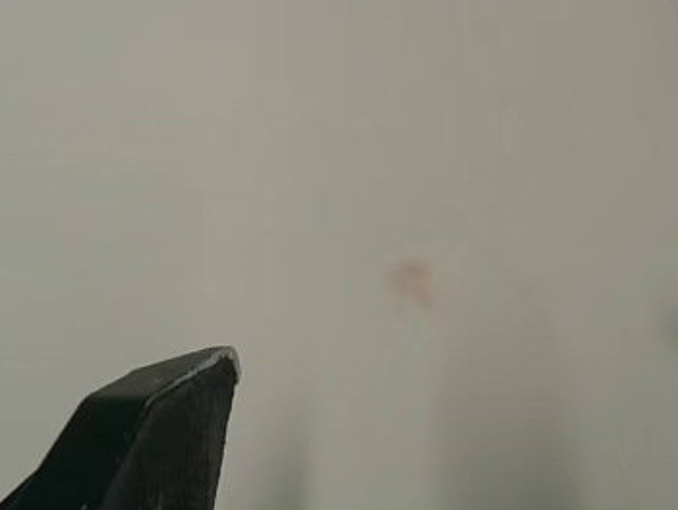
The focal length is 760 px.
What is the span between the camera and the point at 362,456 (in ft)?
0.44

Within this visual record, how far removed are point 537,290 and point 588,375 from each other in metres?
0.02

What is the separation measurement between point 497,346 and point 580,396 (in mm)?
18

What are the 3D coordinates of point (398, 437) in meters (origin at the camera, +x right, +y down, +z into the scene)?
(0.011, 0.033, 0.135)

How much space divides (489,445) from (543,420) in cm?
1.1

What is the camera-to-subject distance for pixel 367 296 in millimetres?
152

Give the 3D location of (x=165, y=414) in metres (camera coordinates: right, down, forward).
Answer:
(-0.018, 0.016, 0.079)

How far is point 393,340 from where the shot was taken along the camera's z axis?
0.15 meters

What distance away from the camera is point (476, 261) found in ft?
0.51

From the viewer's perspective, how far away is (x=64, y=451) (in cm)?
7.1

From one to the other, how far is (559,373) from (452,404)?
0.85 inches

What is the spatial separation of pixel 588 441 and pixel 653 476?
0.51 inches

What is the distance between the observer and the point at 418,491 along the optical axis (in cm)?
13.0

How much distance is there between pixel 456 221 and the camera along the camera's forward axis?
161 mm

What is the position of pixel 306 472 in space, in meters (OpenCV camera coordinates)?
(-0.006, 0.038, 0.133)

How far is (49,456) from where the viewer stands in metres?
0.07

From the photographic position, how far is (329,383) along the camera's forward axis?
0.14 meters
